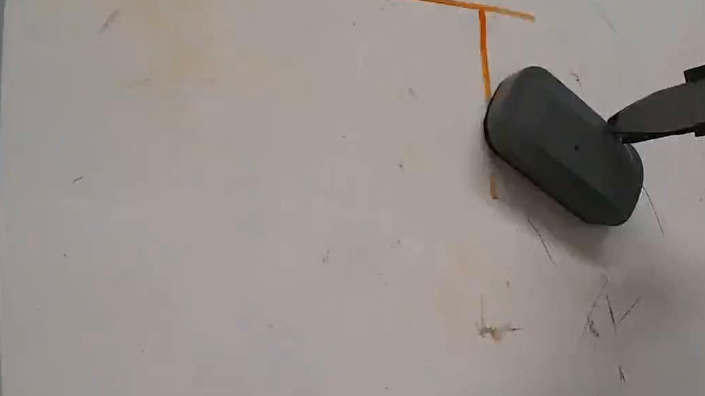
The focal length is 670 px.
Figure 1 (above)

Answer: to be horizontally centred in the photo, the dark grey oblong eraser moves left.
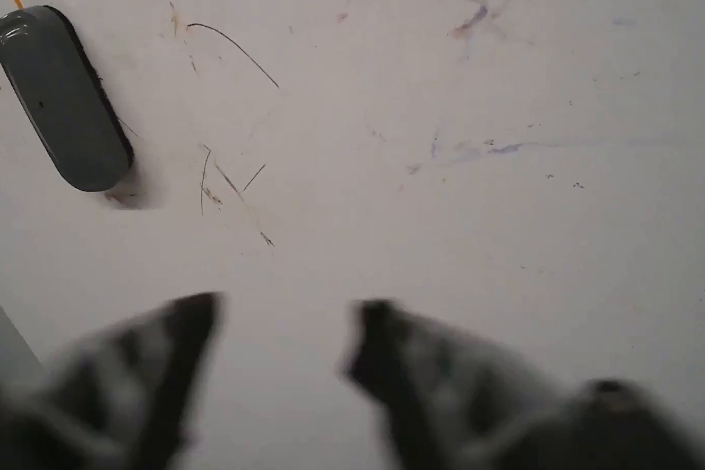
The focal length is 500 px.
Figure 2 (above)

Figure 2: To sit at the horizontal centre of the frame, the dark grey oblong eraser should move right.
